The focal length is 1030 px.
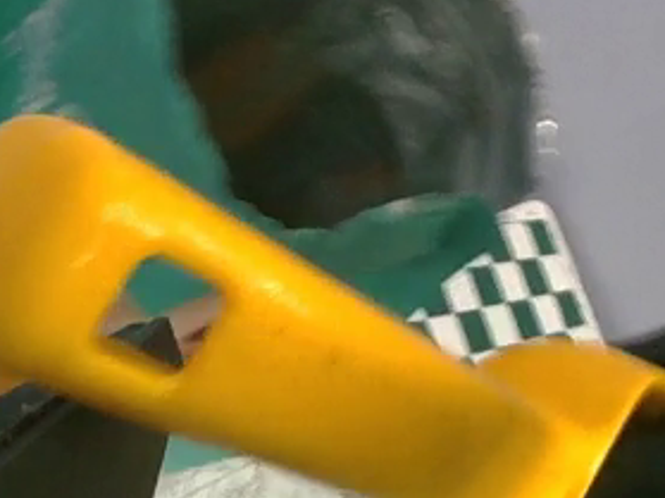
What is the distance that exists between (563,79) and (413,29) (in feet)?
2.310

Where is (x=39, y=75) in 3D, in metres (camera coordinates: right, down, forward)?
(-0.077, -0.047, 0.283)

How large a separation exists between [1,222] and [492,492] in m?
0.082

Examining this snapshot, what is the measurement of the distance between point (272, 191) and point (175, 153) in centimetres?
17.5

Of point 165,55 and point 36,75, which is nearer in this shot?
point 165,55

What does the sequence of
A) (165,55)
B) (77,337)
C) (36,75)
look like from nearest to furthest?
(77,337), (165,55), (36,75)

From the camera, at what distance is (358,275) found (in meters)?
0.309

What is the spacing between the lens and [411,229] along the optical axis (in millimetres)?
288

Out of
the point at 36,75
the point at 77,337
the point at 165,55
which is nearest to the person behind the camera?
the point at 77,337

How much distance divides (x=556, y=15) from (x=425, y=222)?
767 millimetres

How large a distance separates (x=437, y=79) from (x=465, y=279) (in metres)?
0.555

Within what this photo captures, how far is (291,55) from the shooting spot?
1.216 feet

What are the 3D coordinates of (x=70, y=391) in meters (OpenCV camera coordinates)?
(-0.026, 0.015, 0.109)

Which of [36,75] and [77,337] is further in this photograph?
[36,75]

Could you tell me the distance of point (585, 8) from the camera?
0.973 m

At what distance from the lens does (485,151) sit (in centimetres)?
32.8

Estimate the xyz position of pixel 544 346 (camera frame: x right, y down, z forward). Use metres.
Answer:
(0.044, 0.020, 0.209)

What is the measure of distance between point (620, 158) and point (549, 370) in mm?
820

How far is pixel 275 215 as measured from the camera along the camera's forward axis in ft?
1.417

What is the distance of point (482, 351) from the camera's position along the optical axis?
0.862 m

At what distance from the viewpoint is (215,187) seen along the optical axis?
24.5 centimetres

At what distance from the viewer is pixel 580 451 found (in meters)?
0.165
